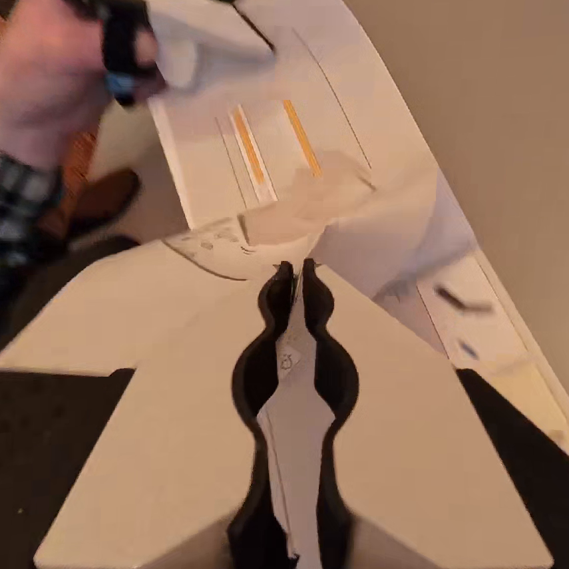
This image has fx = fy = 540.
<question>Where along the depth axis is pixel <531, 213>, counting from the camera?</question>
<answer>24.5 centimeters</answer>
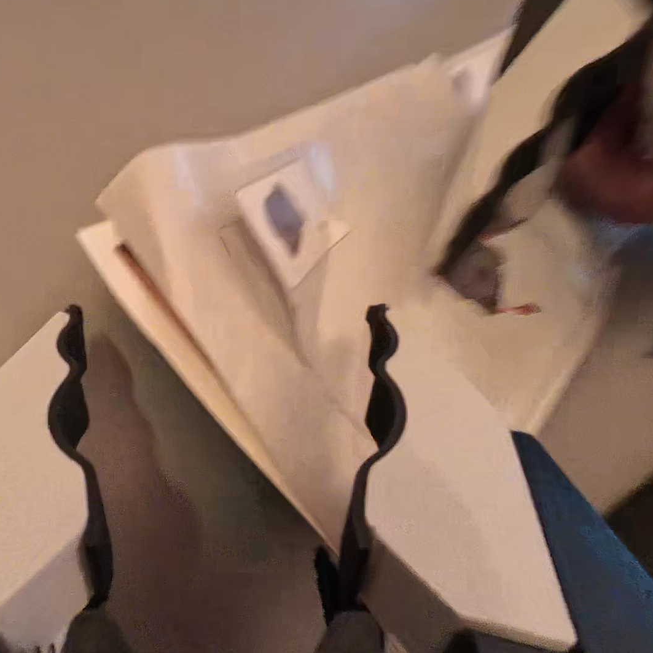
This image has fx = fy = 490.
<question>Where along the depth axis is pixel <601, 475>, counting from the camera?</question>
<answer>24.2 centimeters</answer>
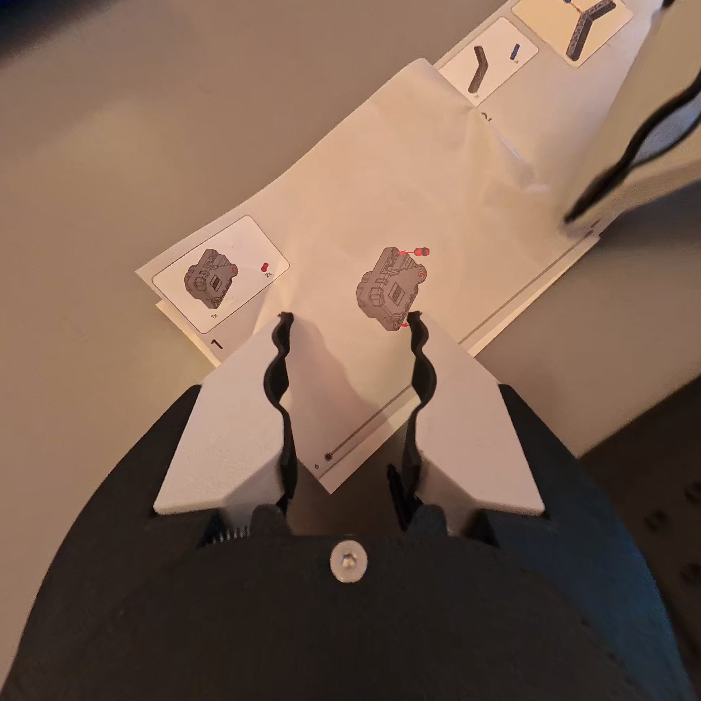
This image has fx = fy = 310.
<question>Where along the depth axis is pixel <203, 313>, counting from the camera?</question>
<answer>15.4 centimeters</answer>
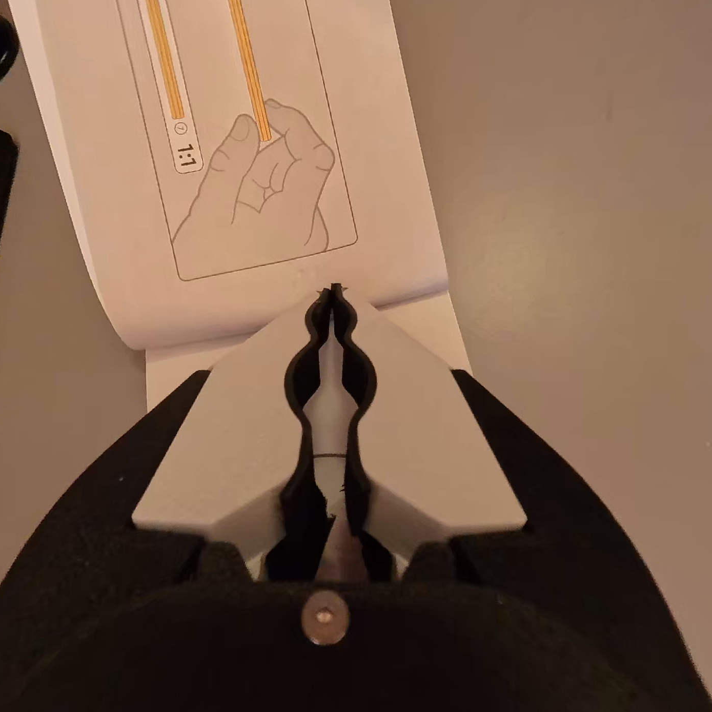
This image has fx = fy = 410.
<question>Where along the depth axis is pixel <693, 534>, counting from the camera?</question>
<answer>13.4 centimeters</answer>
